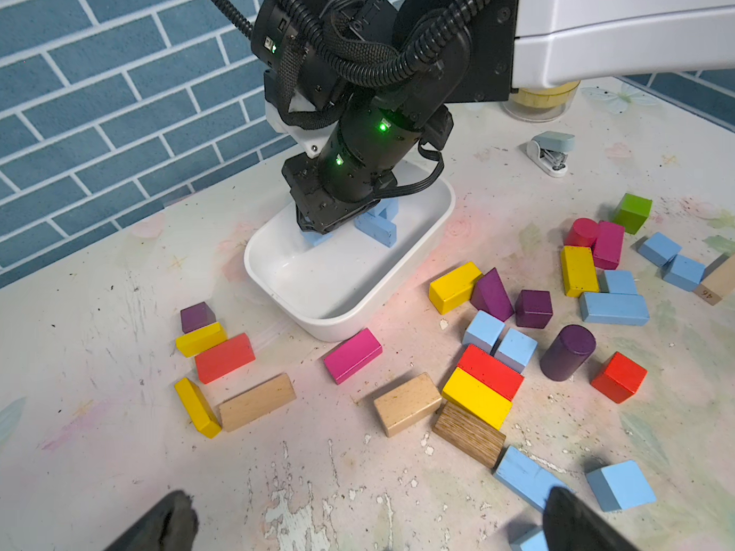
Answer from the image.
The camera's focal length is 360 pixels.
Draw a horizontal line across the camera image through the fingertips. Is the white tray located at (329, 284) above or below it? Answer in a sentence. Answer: In the camera image, the white tray located at (329, 284) is above the fingertips.
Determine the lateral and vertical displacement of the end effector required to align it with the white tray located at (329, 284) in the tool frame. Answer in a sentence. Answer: In the tool frame, pointing the fingers straight at the white tray located at (329, 284) calls for a shift of 4.5 cm left and 10.6 cm down.
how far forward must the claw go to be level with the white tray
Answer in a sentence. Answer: Along where the gripper points, the separation between its tips and the white tray is 33.6 cm.
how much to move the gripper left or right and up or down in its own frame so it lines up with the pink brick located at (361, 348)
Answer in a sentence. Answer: The sideways and vertical offset from the gripper's axis to the pink brick located at (361, 348) is 0.4 cm left and 13.6 cm down.
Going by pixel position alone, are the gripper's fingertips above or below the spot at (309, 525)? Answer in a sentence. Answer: In the image, the gripper's fingertips are above the spot at (309, 525).
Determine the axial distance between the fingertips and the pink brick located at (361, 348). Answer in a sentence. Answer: For the fingertips to be even with the pink brick located at (361, 348), the arm must advance 25.1 cm.
